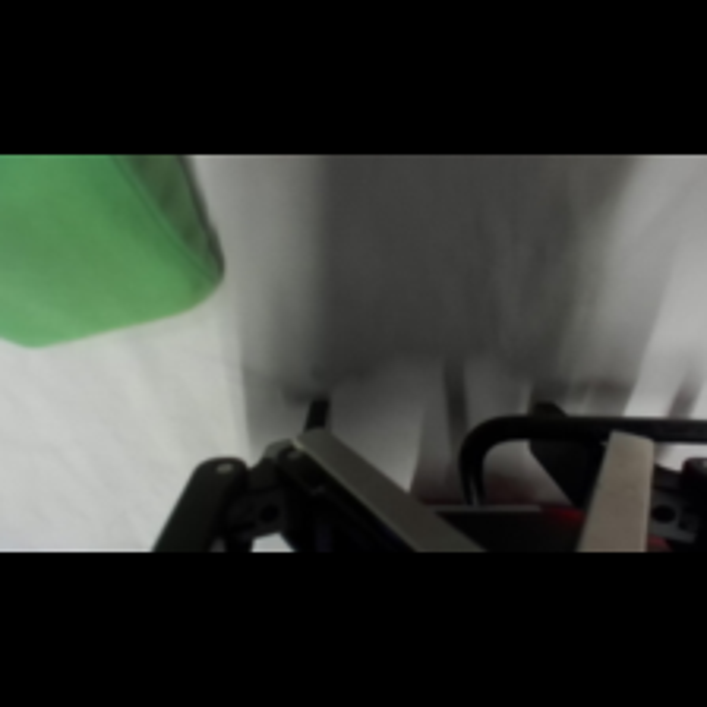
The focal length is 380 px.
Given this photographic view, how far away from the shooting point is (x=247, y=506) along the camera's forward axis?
100mm

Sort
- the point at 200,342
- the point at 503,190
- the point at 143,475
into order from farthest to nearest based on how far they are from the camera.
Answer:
the point at 143,475 > the point at 200,342 > the point at 503,190

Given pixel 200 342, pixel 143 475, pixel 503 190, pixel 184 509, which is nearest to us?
pixel 184 509

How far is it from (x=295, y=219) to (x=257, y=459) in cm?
10.2

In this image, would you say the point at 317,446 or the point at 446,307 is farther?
the point at 446,307

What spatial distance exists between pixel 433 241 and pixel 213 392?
0.103m

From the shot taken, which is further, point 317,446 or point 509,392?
point 509,392

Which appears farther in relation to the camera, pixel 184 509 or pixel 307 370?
pixel 307 370

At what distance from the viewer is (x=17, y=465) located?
0.167 metres

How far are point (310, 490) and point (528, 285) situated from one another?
104mm

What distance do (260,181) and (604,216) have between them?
115 mm

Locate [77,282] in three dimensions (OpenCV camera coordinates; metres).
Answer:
(-0.086, -0.024, 0.119)

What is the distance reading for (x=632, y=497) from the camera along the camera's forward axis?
8.3 cm

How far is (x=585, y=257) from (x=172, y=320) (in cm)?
15.1

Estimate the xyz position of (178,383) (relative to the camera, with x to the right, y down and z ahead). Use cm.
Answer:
(-7.0, 1.0, 15.2)

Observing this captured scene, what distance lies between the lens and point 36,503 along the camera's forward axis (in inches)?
6.93

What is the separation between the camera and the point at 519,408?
6.27 inches

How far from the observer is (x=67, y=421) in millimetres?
159

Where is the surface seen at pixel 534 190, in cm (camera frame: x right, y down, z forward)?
(5.9, -5.5, 12.5)

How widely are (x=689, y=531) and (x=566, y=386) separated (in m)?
0.065

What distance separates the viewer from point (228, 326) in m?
0.143

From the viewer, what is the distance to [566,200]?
127 mm

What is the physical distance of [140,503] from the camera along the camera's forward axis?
177mm
